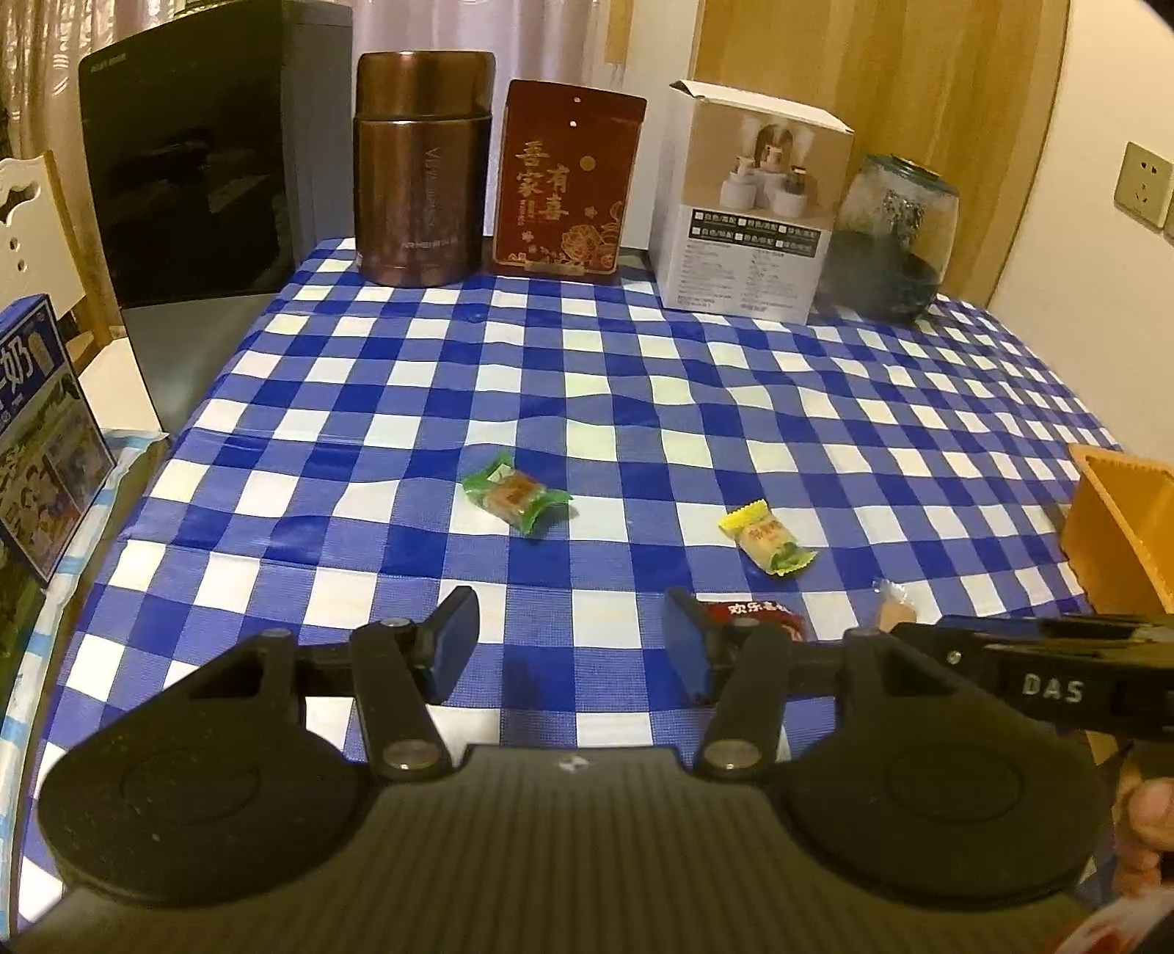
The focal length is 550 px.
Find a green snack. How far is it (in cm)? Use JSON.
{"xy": [511, 494], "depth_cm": 24.7}
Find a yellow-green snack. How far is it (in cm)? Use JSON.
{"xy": [752, 528], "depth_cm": 25.4}
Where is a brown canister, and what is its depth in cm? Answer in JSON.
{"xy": [422, 104], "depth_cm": 33.0}
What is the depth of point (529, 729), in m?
0.178
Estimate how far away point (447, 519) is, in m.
0.247
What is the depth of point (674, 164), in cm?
38.1
